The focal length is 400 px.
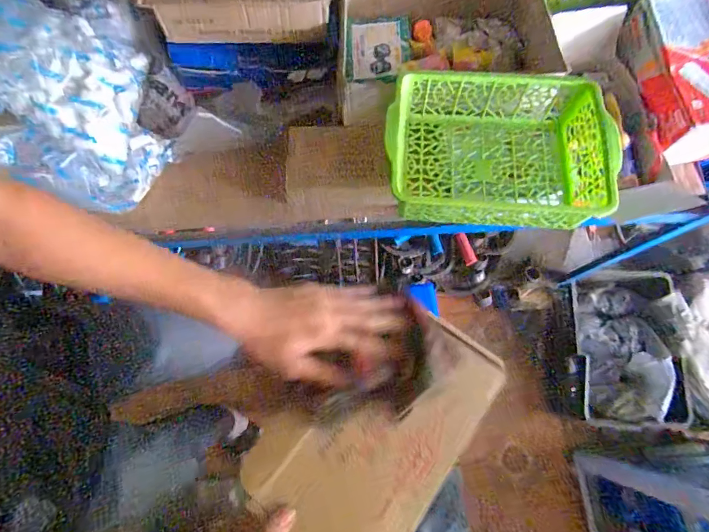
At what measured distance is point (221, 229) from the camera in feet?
2.360

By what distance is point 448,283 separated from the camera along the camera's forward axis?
1.203m

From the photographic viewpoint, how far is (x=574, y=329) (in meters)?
1.143

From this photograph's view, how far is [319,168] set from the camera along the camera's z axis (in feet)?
2.302

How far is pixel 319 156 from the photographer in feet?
2.314

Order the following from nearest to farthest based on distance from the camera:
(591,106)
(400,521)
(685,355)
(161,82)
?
(400,521) → (591,106) → (161,82) → (685,355)

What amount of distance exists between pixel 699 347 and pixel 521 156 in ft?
2.930

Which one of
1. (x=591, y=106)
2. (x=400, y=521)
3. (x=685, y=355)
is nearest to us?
(x=400, y=521)

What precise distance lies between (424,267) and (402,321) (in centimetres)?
77.5

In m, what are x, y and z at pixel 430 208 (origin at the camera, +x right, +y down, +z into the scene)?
(0.105, -0.078, 0.545)

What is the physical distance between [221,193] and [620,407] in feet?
3.889

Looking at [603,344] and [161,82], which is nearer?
[161,82]

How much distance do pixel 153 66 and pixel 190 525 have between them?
0.688 metres

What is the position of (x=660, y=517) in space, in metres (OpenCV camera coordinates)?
(0.695, 0.570, 0.905)

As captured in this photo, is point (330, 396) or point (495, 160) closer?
point (330, 396)

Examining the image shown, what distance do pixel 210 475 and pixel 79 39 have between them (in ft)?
2.080

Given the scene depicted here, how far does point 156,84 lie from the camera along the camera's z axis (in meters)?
0.690

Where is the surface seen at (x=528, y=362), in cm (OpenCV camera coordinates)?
(52.2, 28.9, 119.8)

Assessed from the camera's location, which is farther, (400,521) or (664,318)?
(664,318)

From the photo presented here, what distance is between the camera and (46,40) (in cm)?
55.5

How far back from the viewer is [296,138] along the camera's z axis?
71.8 centimetres

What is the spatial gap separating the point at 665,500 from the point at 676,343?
40.9 cm

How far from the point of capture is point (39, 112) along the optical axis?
0.577 metres
